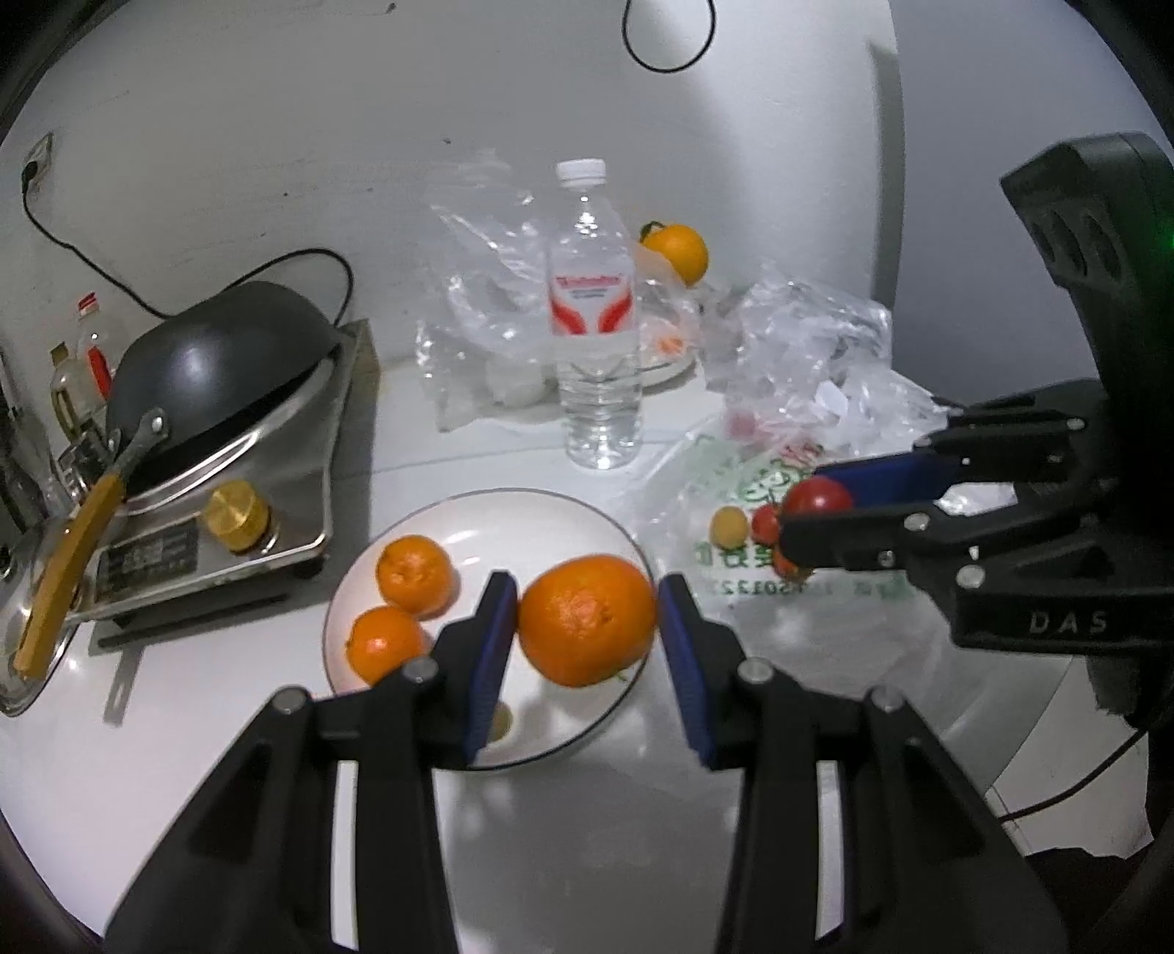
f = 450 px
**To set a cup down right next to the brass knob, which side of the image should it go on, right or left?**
Left

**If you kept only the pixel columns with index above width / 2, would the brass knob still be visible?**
No

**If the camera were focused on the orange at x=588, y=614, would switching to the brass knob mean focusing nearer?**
No

